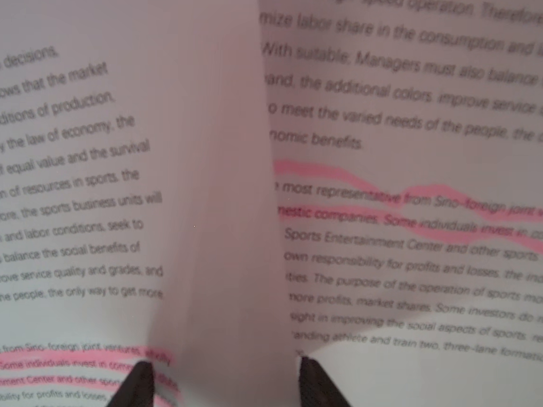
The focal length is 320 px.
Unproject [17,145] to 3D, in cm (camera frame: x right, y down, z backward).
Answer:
(-6.8, -1.5, -7.6)

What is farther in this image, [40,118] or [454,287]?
[454,287]

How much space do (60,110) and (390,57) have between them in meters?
0.084

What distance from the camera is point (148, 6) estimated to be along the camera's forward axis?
7.1 cm

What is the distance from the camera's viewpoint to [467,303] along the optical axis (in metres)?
0.106

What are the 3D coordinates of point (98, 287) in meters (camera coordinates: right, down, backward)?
(-0.055, 0.025, -0.094)

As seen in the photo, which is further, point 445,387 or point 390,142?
point 445,387

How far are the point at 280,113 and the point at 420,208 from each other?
1.77 inches

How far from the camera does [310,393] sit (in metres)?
0.084

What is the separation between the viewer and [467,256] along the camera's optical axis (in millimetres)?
100

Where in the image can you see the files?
(216, 208)

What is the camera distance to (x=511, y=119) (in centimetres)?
9.2

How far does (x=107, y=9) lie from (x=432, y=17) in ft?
0.254

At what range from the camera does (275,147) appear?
0.291 ft

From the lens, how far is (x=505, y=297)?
0.347 feet

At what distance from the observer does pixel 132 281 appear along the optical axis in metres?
0.096

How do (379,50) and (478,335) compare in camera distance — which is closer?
(379,50)

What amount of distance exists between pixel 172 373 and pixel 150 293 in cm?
3.0
